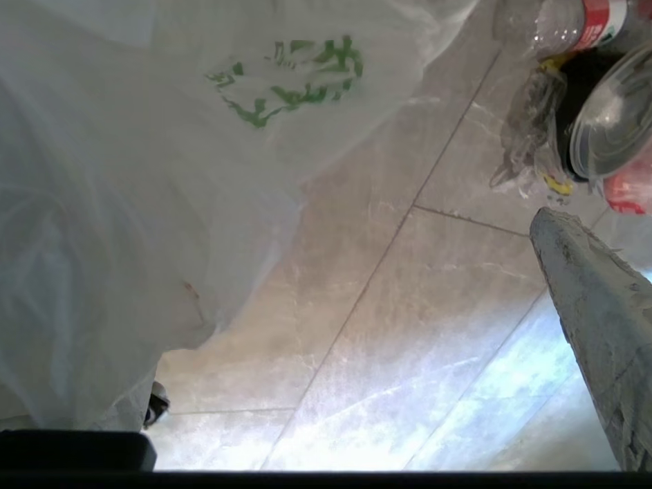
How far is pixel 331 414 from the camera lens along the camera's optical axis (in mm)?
840

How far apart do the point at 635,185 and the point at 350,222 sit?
1.381ft

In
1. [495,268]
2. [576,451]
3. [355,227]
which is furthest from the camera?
[576,451]

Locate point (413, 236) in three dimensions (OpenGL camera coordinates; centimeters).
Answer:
(12.9, 1.2, -65.5)

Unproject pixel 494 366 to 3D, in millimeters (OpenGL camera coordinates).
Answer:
(373, -271, -986)

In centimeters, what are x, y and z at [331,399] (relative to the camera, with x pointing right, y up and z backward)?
(1.0, -28.2, -81.4)

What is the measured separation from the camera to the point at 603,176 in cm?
59.0

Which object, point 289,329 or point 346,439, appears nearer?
point 289,329

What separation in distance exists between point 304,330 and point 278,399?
15.8 cm

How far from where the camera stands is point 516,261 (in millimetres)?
787

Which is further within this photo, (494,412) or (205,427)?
(494,412)

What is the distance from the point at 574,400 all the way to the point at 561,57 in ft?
3.615

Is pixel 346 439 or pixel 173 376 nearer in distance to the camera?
pixel 173 376

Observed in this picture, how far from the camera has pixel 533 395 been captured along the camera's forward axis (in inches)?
45.60

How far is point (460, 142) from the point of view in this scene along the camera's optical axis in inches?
22.74

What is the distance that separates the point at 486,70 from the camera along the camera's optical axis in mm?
517

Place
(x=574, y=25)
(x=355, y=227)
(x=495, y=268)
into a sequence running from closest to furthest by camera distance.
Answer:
(x=574, y=25) < (x=355, y=227) < (x=495, y=268)

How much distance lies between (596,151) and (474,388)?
630mm

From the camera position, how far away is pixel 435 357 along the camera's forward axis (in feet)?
2.843

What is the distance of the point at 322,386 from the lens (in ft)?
2.562

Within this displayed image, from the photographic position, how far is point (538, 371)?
3.567 ft

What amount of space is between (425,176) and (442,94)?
11.1cm

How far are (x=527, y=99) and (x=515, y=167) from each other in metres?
0.093
